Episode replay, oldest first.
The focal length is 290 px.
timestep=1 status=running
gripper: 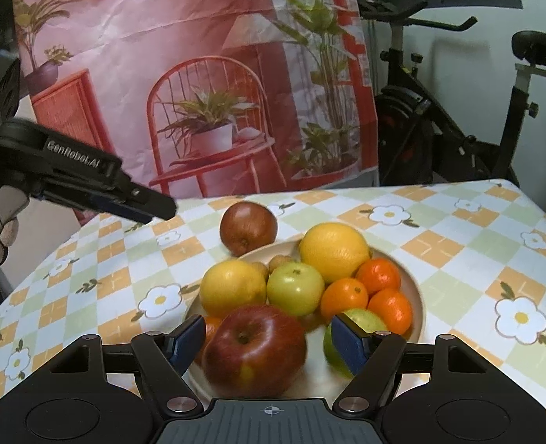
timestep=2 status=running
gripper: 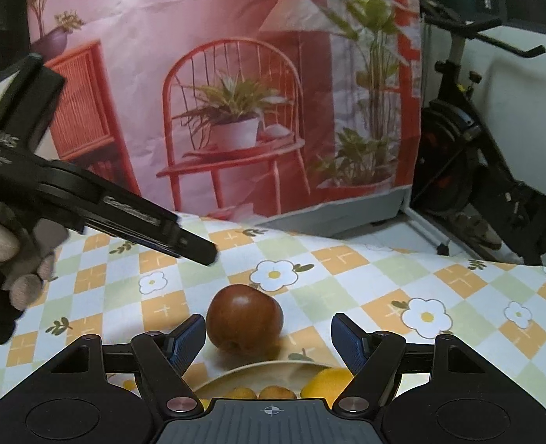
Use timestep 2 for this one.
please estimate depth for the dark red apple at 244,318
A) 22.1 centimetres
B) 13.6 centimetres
A) 22.1 centimetres
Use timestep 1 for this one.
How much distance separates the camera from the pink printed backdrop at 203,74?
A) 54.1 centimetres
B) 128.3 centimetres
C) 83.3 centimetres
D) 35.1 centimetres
C) 83.3 centimetres
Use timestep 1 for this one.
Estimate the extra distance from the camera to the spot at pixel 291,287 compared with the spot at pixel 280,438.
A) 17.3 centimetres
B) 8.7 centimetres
A) 17.3 centimetres
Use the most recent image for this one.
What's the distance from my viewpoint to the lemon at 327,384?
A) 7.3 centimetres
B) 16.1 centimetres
B) 16.1 centimetres
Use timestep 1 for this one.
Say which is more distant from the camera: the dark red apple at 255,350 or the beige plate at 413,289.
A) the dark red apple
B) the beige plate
B) the beige plate
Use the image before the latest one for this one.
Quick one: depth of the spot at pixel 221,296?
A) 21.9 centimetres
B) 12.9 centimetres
A) 21.9 centimetres
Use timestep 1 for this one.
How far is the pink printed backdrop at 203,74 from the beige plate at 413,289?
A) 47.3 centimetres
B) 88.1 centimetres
B) 88.1 centimetres
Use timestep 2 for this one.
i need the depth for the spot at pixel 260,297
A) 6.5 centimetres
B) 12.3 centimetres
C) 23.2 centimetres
C) 23.2 centimetres
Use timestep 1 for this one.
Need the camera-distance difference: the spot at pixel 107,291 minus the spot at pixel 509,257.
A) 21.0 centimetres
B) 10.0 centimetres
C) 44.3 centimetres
B) 10.0 centimetres
